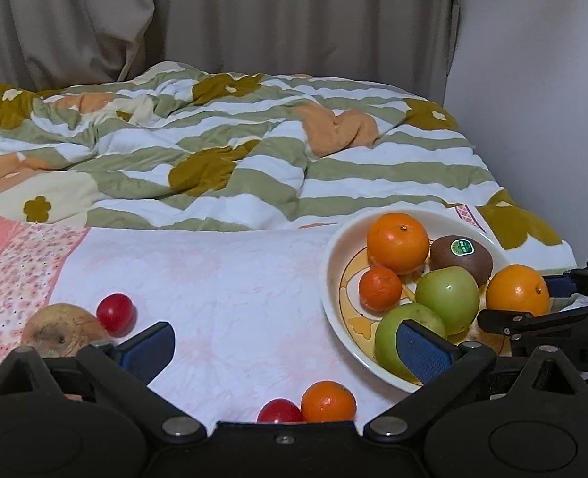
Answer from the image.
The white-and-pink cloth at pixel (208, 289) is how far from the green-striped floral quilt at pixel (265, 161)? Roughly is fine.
17 inches.
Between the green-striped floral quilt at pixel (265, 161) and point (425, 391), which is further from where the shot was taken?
The green-striped floral quilt at pixel (265, 161).
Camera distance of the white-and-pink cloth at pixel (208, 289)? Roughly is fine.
12 inches.
